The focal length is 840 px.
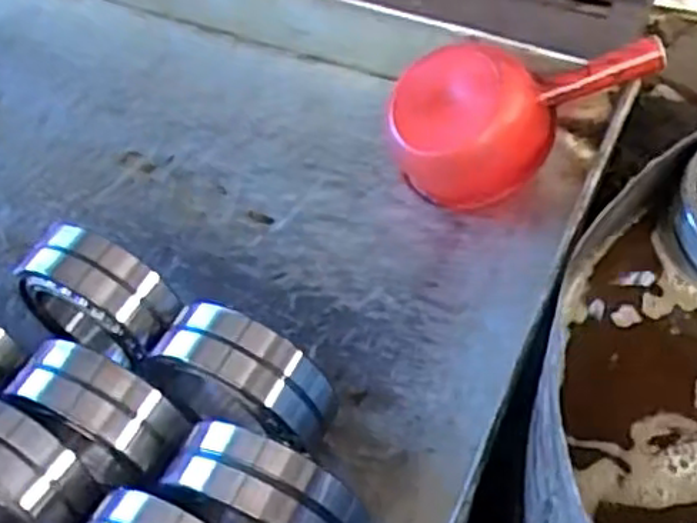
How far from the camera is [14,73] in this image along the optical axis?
1044mm

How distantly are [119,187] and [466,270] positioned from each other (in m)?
0.400

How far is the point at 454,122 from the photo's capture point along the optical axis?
862 millimetres

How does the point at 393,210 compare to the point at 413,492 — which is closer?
the point at 413,492

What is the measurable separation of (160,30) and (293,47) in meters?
0.177

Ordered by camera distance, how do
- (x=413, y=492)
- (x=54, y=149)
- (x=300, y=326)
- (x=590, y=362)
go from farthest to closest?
(x=54, y=149), (x=300, y=326), (x=413, y=492), (x=590, y=362)

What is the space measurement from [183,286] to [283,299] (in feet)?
0.349

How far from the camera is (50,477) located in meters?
0.646

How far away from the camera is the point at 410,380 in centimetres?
82.1

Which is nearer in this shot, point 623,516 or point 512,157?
point 623,516

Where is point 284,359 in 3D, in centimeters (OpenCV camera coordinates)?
(-5.3, 8.1, 69.6)

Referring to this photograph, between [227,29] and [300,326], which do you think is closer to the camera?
[300,326]

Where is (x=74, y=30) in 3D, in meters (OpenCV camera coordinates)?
(-0.355, -0.299, 1.078)

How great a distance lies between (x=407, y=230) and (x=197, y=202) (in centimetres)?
23.8

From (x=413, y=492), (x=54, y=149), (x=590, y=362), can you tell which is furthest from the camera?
(x=54, y=149)

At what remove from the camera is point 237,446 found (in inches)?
25.39

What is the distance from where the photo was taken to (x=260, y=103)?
1.024 meters

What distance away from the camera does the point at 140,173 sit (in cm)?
95.6

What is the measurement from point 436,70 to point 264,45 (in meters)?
0.287

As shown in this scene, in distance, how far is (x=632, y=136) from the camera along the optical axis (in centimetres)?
101.5

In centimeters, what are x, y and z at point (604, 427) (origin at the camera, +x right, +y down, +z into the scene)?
(17.1, 11.1, 57.5)

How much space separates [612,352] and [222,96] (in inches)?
24.03

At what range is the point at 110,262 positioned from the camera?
2.437 ft
